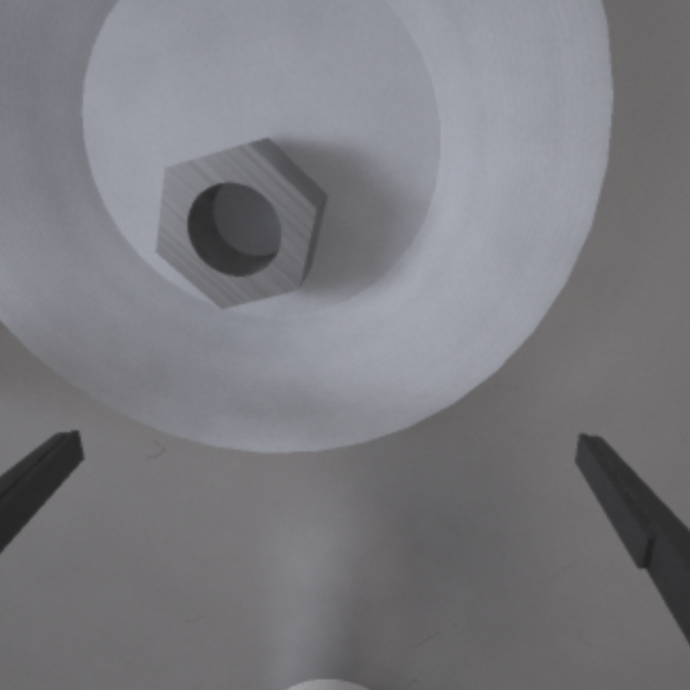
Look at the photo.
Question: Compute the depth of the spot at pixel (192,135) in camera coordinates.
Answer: about 4.9 inches

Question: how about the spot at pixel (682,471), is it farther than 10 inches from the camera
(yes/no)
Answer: no

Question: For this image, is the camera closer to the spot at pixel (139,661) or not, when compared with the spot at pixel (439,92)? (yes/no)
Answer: no

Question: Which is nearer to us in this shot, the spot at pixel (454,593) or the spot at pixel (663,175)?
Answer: the spot at pixel (663,175)

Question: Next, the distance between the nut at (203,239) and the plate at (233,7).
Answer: about 1.9 inches

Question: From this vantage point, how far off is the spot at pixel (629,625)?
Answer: about 7.1 inches

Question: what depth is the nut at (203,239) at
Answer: about 4.9 inches

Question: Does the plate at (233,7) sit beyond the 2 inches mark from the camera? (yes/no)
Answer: yes

